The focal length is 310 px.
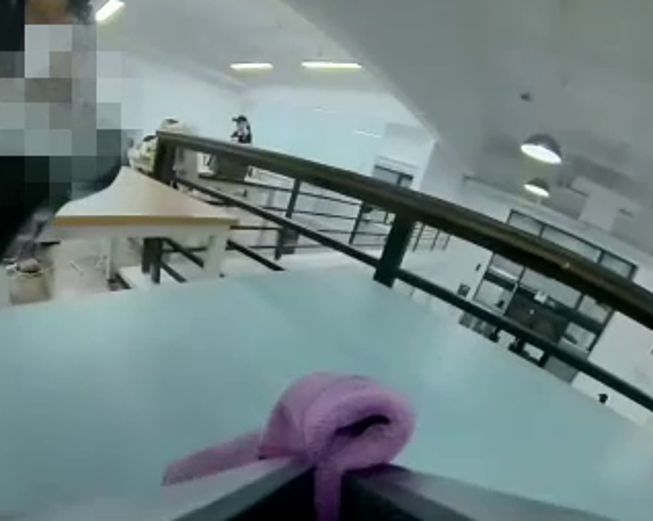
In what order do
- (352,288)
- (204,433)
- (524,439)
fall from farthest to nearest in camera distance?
1. (352,288)
2. (524,439)
3. (204,433)

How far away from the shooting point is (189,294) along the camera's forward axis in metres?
0.465

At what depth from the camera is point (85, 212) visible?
0.728m

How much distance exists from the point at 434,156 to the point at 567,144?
223.4 centimetres

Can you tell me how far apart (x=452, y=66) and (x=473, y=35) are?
0.478m

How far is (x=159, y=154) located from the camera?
1.649 m

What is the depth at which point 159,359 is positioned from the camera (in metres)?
0.304

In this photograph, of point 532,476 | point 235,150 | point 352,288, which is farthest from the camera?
point 235,150

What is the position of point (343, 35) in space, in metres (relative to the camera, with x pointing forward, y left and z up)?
(2.393, -0.145, 1.924)

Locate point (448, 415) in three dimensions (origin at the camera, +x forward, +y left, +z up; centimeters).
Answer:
(36.2, -16.5, -20.3)

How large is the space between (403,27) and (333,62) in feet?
7.960

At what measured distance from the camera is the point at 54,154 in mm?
122

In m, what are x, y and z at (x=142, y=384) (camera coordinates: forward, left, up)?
(0.262, 0.183, -0.118)

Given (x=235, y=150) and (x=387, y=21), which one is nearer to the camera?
(x=235, y=150)

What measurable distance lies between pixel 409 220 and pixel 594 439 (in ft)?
2.246

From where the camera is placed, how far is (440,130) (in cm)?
448.3

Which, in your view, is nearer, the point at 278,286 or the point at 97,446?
the point at 97,446

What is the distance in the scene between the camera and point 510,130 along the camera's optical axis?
4.544m

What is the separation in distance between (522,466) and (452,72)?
4436 mm

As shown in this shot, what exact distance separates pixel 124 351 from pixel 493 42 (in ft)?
14.228

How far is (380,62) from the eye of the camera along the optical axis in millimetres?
2851

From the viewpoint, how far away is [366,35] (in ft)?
8.259

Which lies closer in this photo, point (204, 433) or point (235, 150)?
point (204, 433)
